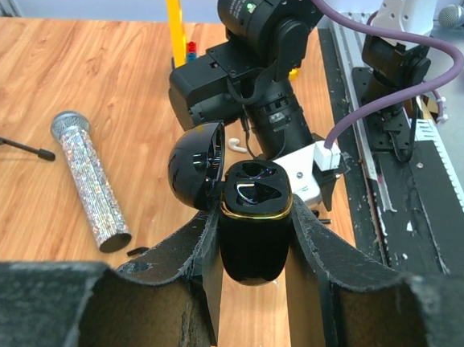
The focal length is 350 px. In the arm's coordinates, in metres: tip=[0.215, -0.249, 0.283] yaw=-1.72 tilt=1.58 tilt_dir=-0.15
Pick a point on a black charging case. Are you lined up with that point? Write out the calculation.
Black charging case: pixel (256, 240)
Spot straight below the gripper: (256, 199)
Error right in the image ≈ 0.001 m
Error up in the image ≈ -0.033 m
Image right, in the arm's axes = (cos(yaw), sin(yaw)) = (cos(-1.72), sin(-1.72)) = (-0.149, -0.989)
Image up, in the arm's axes = (-sin(yaw), cos(yaw)) = (0.989, -0.149)
Move = error right × image right + error up × image up = 0.001 × (-0.149, -0.989) + (-0.033) × (0.989, -0.149) = (-0.033, 0.004) m
Target = tip + move = (0.215, -0.249) + (-0.033, 0.004) = (0.182, -0.245) m
Length of the move = √((-0.033)² + 0.004²) = 0.033 m
Lined up (within 0.02 m)? 0.033 ≥ 0.02, so no
